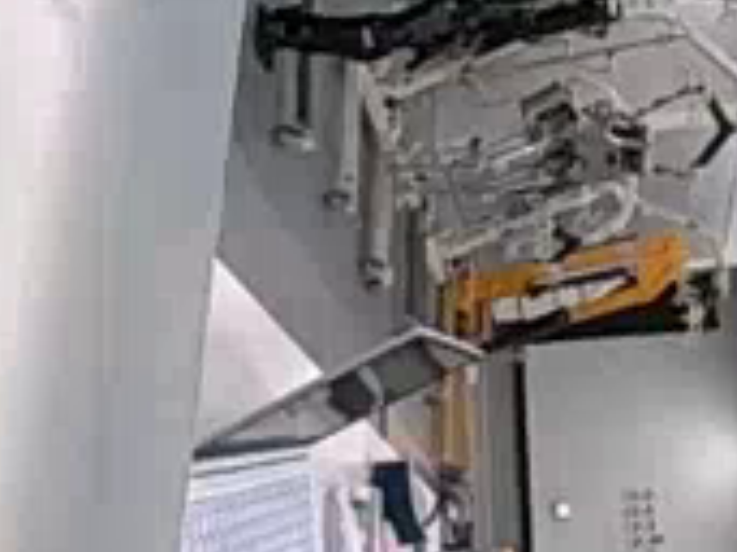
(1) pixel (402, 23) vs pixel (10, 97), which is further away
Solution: The more distant is pixel (402, 23).
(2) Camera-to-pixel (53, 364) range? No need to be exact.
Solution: Around 40 cm.
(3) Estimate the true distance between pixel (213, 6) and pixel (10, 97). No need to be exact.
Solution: They're about 11 cm apart.
